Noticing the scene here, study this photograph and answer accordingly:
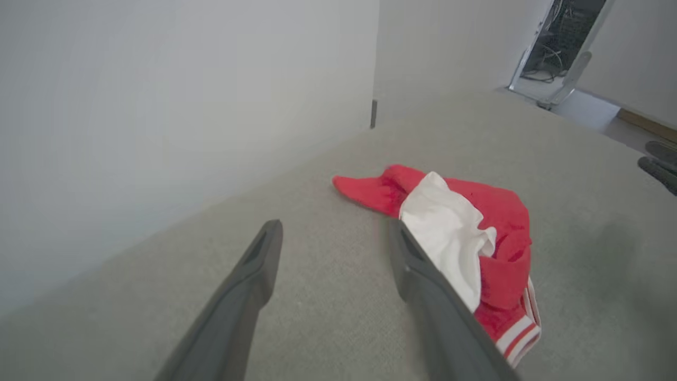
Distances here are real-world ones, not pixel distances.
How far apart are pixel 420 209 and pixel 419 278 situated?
0.20 metres

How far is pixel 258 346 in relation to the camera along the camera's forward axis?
0.23 metres

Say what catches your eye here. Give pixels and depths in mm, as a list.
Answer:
- garment (465, 238): 236 mm

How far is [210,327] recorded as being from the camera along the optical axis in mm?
61

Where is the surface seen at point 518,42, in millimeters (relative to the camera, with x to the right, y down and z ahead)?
(773, -597, 1064)

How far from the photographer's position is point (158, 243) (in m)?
0.32

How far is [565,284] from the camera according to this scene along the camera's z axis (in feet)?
0.90

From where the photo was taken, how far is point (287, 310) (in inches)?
9.80

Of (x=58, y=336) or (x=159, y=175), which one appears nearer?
(x=58, y=336)

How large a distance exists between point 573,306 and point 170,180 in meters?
0.61

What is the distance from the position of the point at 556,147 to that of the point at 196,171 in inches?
26.78

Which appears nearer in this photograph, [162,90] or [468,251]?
[468,251]

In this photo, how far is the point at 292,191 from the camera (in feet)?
1.23

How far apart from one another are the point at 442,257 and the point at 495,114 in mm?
466

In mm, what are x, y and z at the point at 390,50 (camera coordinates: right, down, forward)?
(137, -333, 647)

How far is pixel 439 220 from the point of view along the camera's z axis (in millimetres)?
254

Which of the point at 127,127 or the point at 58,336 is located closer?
the point at 58,336

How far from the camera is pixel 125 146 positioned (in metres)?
0.40
